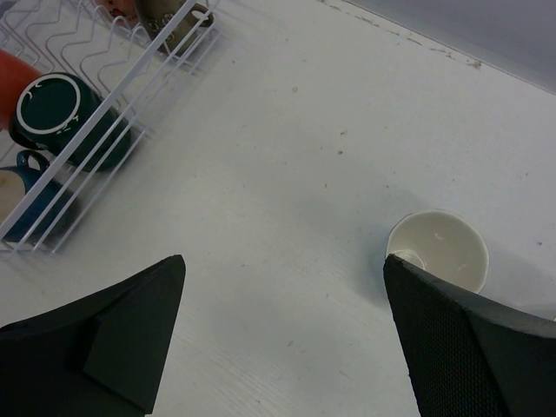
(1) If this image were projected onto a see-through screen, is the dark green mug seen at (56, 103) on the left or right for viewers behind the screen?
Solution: right
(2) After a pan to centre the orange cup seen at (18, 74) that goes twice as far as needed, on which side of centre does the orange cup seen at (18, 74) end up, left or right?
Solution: right
